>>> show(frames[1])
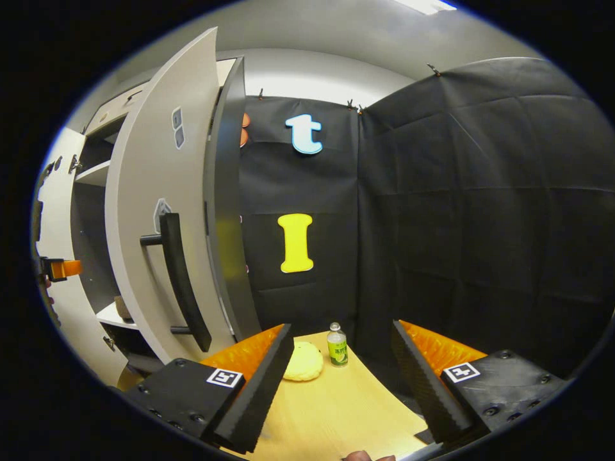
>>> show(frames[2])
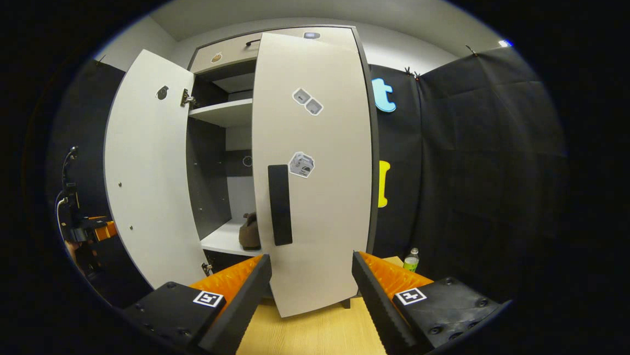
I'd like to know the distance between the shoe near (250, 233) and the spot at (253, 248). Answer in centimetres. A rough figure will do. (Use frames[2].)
7 centimetres
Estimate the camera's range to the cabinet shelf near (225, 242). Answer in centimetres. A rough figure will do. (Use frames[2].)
47 centimetres
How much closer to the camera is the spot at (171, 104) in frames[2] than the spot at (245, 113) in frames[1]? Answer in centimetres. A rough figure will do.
61 centimetres
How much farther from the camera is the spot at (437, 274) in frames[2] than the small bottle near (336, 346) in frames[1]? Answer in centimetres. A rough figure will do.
21 centimetres
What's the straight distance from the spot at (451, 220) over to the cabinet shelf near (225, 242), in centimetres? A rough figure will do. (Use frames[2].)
115 centimetres
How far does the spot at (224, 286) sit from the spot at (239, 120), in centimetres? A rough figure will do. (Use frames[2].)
61 centimetres
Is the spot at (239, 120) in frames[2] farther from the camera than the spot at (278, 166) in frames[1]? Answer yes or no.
no
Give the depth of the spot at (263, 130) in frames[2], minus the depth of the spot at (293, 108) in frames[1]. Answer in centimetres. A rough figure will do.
-68 centimetres
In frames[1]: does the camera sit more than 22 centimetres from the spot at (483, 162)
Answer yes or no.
yes
